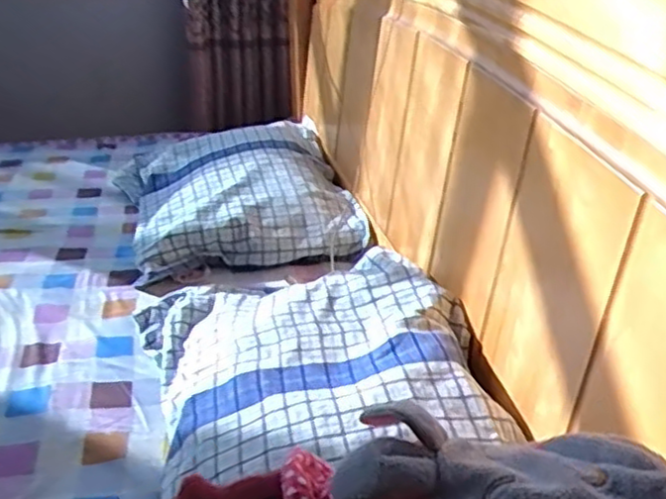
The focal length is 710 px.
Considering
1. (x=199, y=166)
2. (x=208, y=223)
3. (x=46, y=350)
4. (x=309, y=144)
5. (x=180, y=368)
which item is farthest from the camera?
(x=309, y=144)

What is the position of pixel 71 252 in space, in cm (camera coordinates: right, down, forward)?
(-46.4, 0.6, 125.7)

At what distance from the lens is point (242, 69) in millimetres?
2074

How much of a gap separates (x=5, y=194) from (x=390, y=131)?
0.863 metres

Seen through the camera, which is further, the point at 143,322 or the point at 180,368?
the point at 143,322

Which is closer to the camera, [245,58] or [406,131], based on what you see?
[406,131]

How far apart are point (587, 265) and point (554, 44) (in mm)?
228

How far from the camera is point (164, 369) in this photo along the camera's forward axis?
3.092 ft

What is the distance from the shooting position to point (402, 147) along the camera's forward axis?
3.509ft

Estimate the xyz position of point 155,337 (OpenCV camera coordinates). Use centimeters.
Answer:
(-25.2, 12.4, 100.2)

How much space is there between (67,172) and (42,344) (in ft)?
2.298

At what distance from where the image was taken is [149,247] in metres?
1.186

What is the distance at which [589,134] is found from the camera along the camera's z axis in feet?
2.138

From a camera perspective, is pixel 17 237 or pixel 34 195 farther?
pixel 34 195

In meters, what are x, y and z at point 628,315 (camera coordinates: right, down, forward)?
(0.240, 0.053, 0.575)

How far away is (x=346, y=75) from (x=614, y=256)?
0.901 m

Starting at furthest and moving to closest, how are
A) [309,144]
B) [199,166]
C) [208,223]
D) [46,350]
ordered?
[309,144] > [199,166] > [208,223] > [46,350]

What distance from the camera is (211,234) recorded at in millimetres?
1184

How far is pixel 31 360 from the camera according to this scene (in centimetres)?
98.7

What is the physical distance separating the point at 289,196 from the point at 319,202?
2.17 inches

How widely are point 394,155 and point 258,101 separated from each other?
1081 mm

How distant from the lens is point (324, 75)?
1.621 m

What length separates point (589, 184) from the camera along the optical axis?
0.628 m
